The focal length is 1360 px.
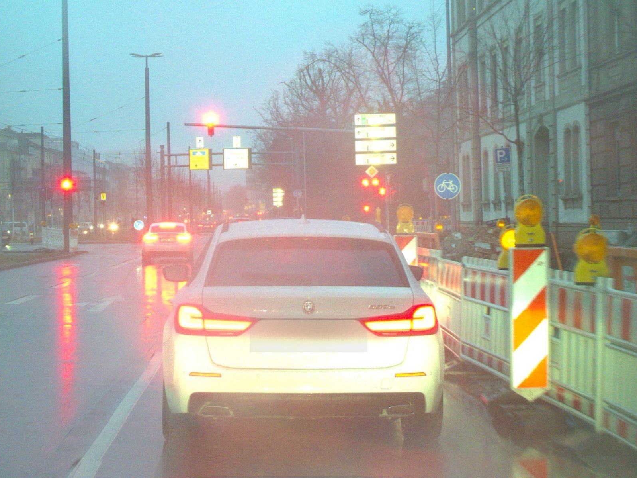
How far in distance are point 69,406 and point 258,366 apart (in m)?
1.11

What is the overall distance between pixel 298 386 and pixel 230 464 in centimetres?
58

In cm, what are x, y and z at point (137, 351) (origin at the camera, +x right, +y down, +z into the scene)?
(-102, 63, 770)

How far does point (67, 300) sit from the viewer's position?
7677mm

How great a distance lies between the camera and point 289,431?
7.74 m

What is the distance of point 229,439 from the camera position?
25.3ft

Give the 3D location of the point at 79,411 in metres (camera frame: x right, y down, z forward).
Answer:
(-1.36, 0.97, 7.71)

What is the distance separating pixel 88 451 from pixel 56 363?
0.53 m

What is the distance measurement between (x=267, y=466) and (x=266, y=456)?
0.06 meters

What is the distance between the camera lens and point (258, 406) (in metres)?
7.72

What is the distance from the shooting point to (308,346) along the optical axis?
775 cm

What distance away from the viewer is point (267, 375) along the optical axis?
25.5ft

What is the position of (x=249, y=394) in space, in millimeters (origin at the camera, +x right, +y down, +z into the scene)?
(-391, 871, 7714)

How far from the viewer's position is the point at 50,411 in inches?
308

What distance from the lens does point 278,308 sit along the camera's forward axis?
7751 mm

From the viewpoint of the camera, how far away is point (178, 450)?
7.69 metres

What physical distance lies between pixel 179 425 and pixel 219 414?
0.76 ft

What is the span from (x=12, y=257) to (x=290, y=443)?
4238 cm
